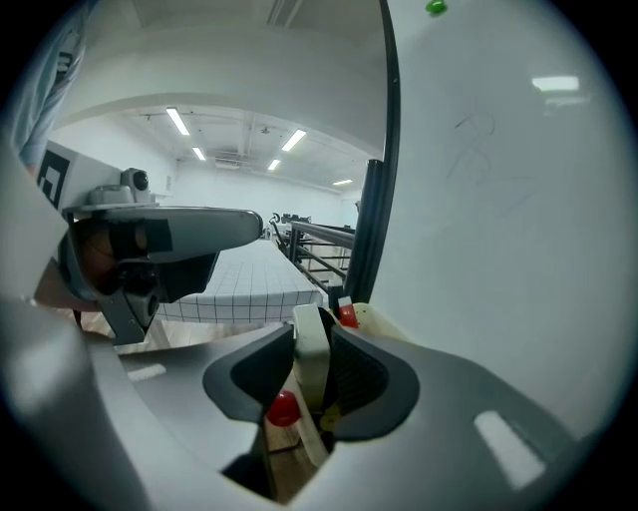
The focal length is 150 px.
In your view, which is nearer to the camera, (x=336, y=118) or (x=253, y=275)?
(x=253, y=275)

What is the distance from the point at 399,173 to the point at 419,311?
13.7 centimetres

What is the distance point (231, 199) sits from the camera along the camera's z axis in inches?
195.87

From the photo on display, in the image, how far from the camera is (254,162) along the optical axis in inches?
181.93

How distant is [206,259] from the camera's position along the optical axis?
102 millimetres

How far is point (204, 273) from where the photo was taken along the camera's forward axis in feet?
0.361

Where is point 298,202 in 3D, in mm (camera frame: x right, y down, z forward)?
(-706, -1813, 5147)

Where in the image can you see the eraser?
(308,334)

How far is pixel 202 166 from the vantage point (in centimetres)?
439.0

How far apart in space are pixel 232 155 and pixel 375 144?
5014 millimetres

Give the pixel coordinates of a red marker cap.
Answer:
[281,406]

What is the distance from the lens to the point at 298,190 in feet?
16.709

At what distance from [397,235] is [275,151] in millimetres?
5439

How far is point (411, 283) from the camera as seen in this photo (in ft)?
0.417

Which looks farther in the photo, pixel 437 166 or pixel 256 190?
pixel 256 190

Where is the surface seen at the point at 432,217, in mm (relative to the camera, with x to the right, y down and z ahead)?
(96, -31, 108)

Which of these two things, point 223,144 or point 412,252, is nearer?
point 412,252

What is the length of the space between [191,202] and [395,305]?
685.1 cm

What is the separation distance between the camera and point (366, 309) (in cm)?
16.8
